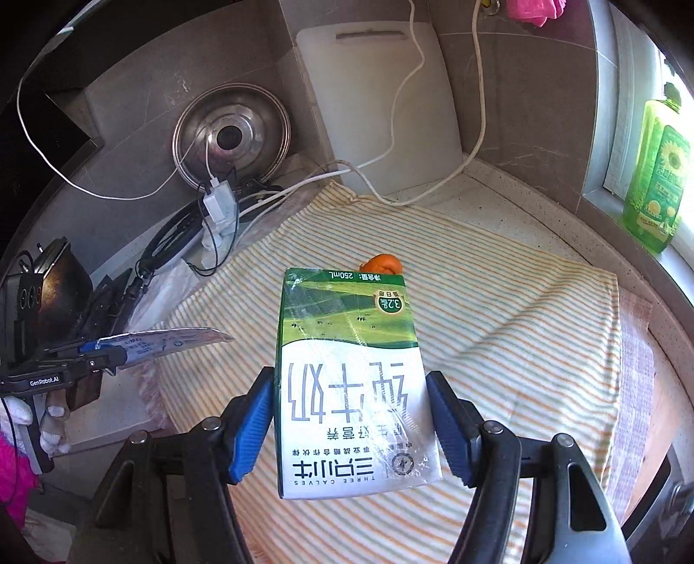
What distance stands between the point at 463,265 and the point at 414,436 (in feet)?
0.940

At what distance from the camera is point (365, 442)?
0.309 ft

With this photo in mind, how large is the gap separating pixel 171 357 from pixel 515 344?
1.436 ft

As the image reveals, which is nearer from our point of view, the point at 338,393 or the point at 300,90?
the point at 338,393

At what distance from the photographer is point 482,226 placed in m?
0.399

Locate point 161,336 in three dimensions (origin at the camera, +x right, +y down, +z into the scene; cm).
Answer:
(-17.4, 3.3, 20.3)

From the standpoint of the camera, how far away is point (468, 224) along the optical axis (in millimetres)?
373

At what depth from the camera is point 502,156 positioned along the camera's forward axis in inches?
15.99

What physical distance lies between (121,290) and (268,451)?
63.2 centimetres

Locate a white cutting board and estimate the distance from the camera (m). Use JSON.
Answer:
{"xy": [378, 109], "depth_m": 0.408}

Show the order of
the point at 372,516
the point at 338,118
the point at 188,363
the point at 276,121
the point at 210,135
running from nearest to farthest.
the point at 372,516 → the point at 188,363 → the point at 338,118 → the point at 210,135 → the point at 276,121

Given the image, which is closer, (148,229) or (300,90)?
(300,90)

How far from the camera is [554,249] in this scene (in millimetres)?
338

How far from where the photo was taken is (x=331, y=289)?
119mm

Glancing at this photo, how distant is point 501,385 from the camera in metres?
0.214

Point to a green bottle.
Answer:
[655, 174]

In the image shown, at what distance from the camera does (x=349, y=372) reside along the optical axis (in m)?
0.106

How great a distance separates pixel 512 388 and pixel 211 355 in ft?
1.142

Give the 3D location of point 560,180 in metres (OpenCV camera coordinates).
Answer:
(0.353, -0.202, 0.309)
